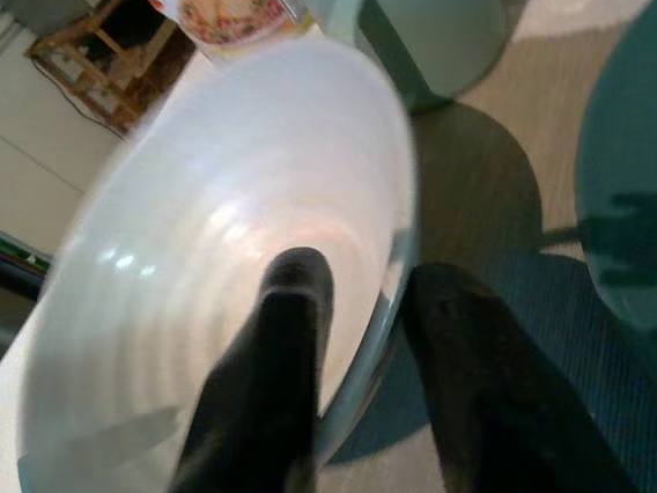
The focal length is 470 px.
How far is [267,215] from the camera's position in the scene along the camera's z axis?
0.200m

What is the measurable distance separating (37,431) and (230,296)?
0.080 meters

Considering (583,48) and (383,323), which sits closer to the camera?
(383,323)

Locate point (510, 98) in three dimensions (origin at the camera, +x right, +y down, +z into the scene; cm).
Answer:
(7.3, -5.9, 18.5)

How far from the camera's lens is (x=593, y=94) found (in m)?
0.125

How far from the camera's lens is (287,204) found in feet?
0.633

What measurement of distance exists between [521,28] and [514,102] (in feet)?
0.145

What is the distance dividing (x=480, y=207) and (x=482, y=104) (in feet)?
0.171

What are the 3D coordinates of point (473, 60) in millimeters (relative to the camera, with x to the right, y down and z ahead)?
(58, -74, 186)

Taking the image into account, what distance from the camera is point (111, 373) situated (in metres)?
0.180

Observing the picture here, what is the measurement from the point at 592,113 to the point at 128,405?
180 mm

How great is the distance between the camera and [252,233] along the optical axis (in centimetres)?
20.3

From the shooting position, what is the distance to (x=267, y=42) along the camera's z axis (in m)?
0.300

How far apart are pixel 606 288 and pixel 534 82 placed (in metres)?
0.111

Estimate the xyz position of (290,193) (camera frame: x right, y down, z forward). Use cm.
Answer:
(-1.5, -2.1, 19.0)

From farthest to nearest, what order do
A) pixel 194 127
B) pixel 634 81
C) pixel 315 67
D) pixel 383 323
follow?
pixel 194 127 > pixel 315 67 > pixel 634 81 > pixel 383 323

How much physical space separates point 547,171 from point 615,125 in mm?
37

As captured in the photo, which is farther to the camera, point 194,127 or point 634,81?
point 194,127

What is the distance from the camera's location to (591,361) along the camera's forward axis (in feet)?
0.400

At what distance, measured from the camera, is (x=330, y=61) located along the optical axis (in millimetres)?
150

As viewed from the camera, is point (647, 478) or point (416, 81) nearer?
point (647, 478)

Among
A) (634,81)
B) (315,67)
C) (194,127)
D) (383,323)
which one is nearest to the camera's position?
(383,323)

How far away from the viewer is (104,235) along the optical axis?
197 mm
